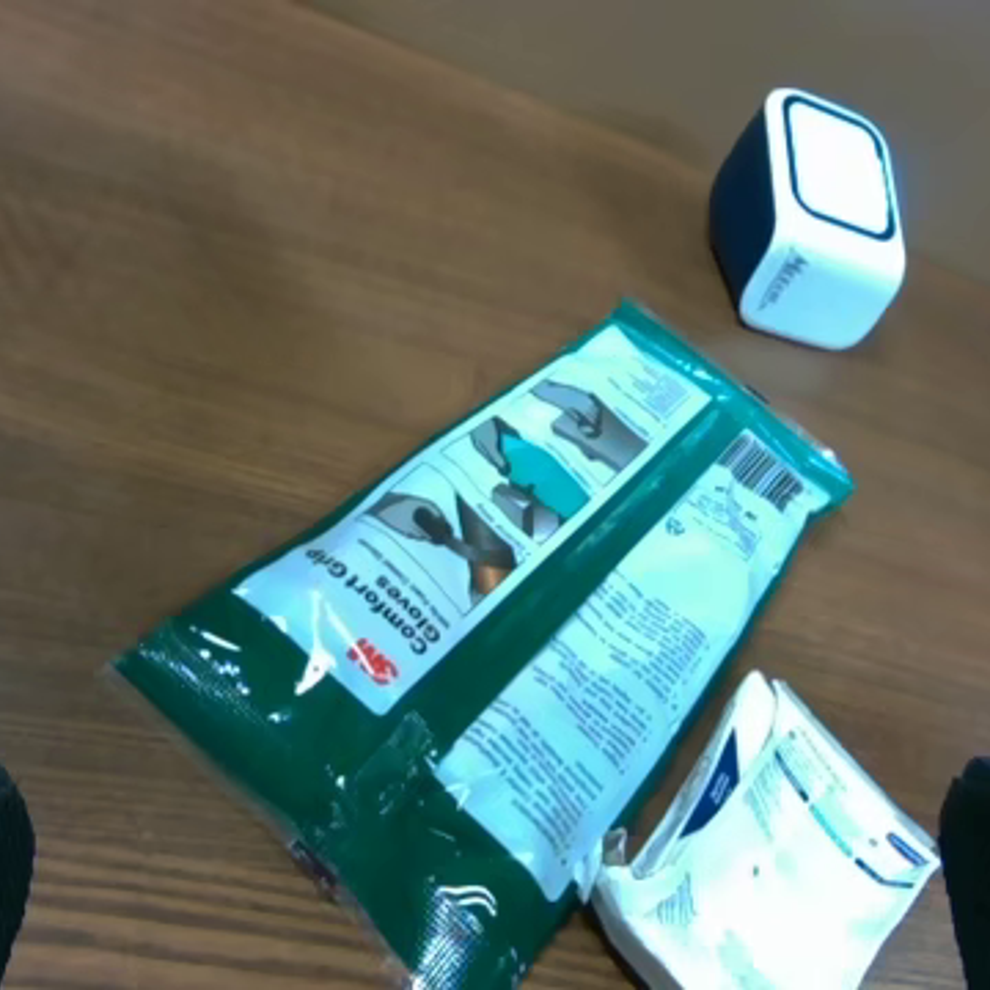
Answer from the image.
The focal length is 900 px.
With respect to the gripper tips, the lateral displacement of the packet at pixel (438,675) is 1.5cm to the left.
In the gripper's forward direction, the gap from the tips to the packet at pixel (438,675) measures 14.7cm.
